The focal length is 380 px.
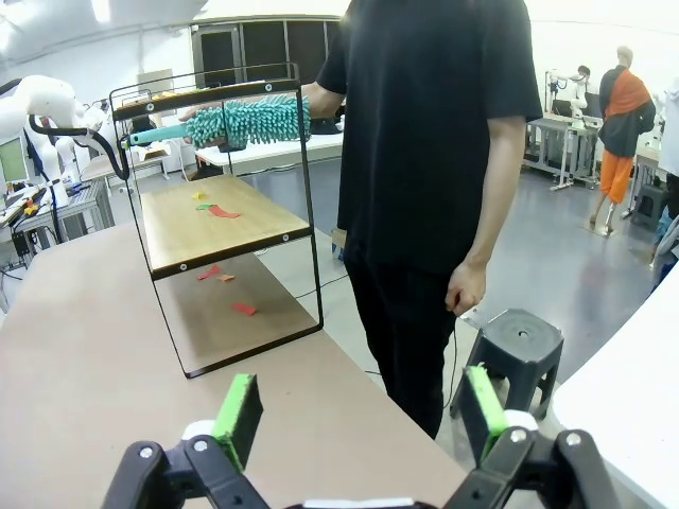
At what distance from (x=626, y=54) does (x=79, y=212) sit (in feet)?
13.228

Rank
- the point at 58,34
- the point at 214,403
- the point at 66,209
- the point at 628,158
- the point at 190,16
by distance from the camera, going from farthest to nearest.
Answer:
the point at 190,16, the point at 58,34, the point at 628,158, the point at 66,209, the point at 214,403

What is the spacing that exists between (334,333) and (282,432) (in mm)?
1502

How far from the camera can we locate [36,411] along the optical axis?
1.286 ft

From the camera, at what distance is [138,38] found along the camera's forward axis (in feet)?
15.378

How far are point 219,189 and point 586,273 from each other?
8.087 feet

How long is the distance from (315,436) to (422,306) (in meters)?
0.428

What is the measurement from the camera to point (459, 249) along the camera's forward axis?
666 millimetres

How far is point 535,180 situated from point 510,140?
4195 mm

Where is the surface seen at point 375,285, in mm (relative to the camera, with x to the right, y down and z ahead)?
(78, 47, 850)

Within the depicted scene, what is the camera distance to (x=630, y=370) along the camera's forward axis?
405mm

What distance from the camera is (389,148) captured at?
63.9cm

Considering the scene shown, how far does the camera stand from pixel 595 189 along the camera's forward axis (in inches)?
151.20

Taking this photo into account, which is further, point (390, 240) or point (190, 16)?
point (190, 16)

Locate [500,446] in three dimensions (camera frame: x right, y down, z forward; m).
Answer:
(0.042, 0.048, 0.087)

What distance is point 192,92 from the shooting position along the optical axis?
35.0 cm

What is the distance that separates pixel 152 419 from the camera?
40.4 centimetres

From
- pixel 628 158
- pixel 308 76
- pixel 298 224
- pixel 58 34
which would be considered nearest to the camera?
pixel 298 224

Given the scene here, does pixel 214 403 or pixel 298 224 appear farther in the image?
pixel 298 224

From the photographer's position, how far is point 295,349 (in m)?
0.519

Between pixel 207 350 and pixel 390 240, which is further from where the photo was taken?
pixel 390 240

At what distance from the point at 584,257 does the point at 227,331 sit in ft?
8.884

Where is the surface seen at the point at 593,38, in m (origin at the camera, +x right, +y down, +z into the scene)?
(3.735, -3.336, 3.992)
